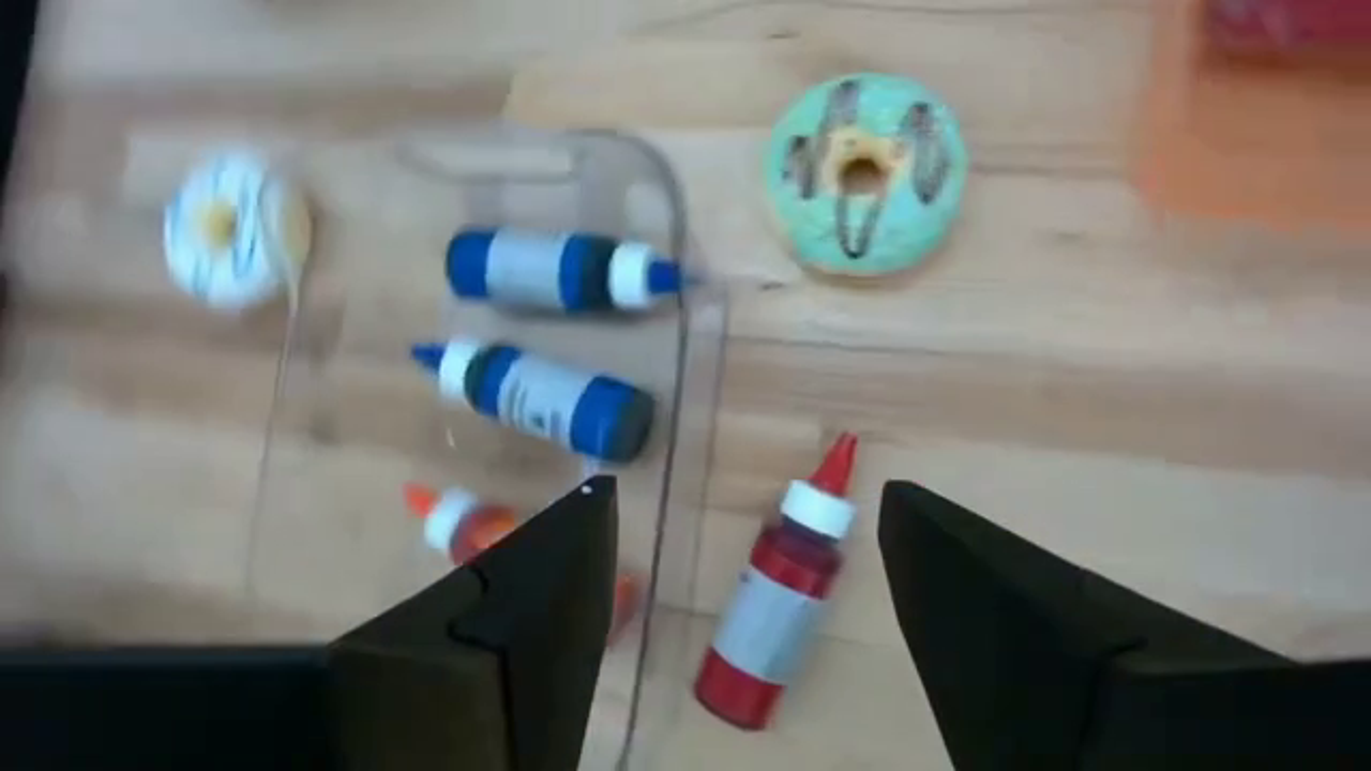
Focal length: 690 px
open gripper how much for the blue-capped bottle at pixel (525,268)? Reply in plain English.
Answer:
The width of the blue-capped bottle at pixel (525,268) is 3.4 cm.
